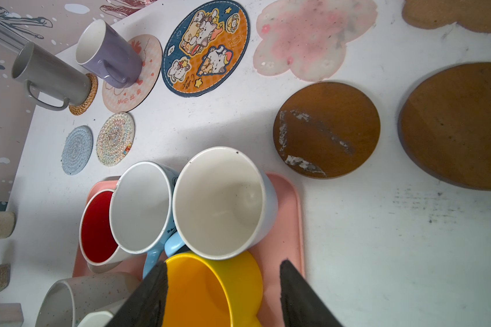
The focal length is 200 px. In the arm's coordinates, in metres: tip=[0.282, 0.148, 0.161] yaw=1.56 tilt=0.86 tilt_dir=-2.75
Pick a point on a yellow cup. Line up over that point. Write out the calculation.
Yellow cup: at (219, 316)
Where the gripper would land: (277, 245)
Error right in the picture ≈ -0.066 m
Error up in the picture ≈ -0.071 m
Picture right, in the arm's axes = (cos(yaw), sin(yaw)) = (cos(1.56), sin(1.56)) = (0.011, 1.000)
Picture up, in the arm's axes = (-sin(yaw), cos(yaw)) = (-1.000, 0.011)
Move = error right × picture right + error up × picture up = -0.066 × (0.011, 1.000) + (-0.071) × (-1.000, 0.011) = (0.070, -0.067) m
Target = tip + move = (0.282, 0.148) + (0.070, -0.067) = (0.352, 0.081) m
Length of the move = √(0.070² + (-0.067)²) = 0.097 m
Lined up to begin with (within 0.02 m)? 0.097 ≥ 0.02, so no
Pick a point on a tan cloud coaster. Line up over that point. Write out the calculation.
Tan cloud coaster: at (435, 7)
Where the gripper would land: (277, 245)
Error right in the picture ≈ 0.186 m
Error up in the picture ≈ 0.230 m
Picture right, in the arm's axes = (cos(yaw), sin(yaw)) = (cos(1.56), sin(1.56)) = (0.011, 1.000)
Picture up, in the arm's axes = (-sin(yaw), cos(yaw)) = (-1.000, 0.011)
Move = error right × picture right + error up × picture up = 0.186 × (0.011, 1.000) + 0.230 × (-1.000, 0.011) = (-0.228, 0.189) m
Target = tip + move = (0.282, 0.148) + (-0.228, 0.189) = (0.054, 0.337) m
Length of the move = √((-0.228)² + 0.189²) = 0.296 m
Lined up to begin with (within 0.02 m)? 0.296 ≥ 0.02, so no
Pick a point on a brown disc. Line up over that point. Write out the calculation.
Brown disc: at (327, 123)
Where the gripper would land: (277, 245)
Error right in the picture ≈ 0.068 m
Error up in the picture ≈ 0.126 m
Picture right, in the arm's axes = (cos(yaw), sin(yaw)) = (cos(1.56), sin(1.56)) = (0.011, 1.000)
Picture up, in the arm's axes = (-sin(yaw), cos(yaw)) = (-1.000, 0.011)
Move = error right × picture right + error up × picture up = 0.068 × (0.011, 1.000) + 0.126 × (-1.000, 0.011) = (-0.125, 0.069) m
Target = tip + move = (0.282, 0.148) + (-0.125, 0.069) = (0.157, 0.217) m
Length of the move = √((-0.125)² + 0.069²) = 0.143 m
Lined up to begin with (within 0.02 m)? 0.143 ≥ 0.02, so no
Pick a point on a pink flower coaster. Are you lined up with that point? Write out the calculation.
Pink flower coaster: at (308, 25)
Where the gripper would land: (277, 245)
Error right in the picture ≈ 0.063 m
Error up in the picture ≈ 0.269 m
Picture right, in the arm's axes = (cos(yaw), sin(yaw)) = (cos(1.56), sin(1.56)) = (0.011, 1.000)
Picture up, in the arm's axes = (-sin(yaw), cos(yaw)) = (-1.000, 0.011)
Move = error right × picture right + error up × picture up = 0.063 × (0.011, 1.000) + 0.269 × (-1.000, 0.011) = (-0.268, 0.066) m
Target = tip + move = (0.282, 0.148) + (-0.268, 0.066) = (0.014, 0.214) m
Length of the move = √((-0.268)² + 0.066²) = 0.276 m
Lined up (within 0.02 m)? 0.276 ≥ 0.02, so no
